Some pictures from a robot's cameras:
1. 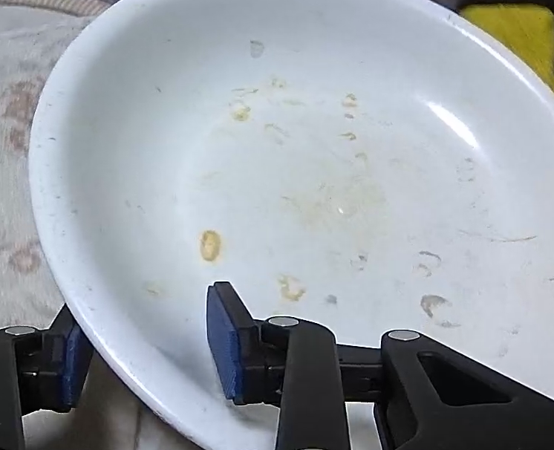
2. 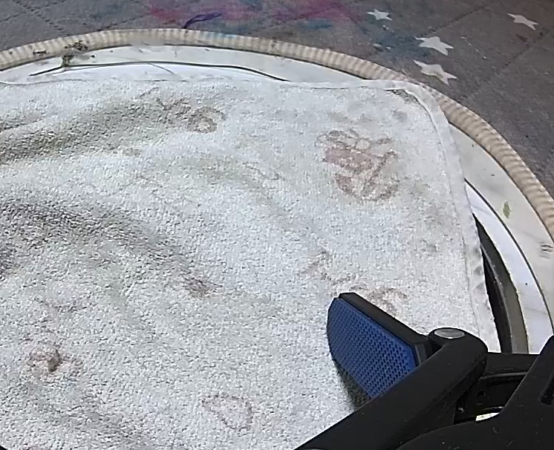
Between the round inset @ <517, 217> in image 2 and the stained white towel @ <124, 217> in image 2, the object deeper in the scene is the round inset.
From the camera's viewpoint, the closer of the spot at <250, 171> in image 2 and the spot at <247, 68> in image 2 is the spot at <250, 171> in image 2.
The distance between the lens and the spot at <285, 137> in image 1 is 20.7 cm.
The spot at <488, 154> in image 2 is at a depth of 24.0 cm.
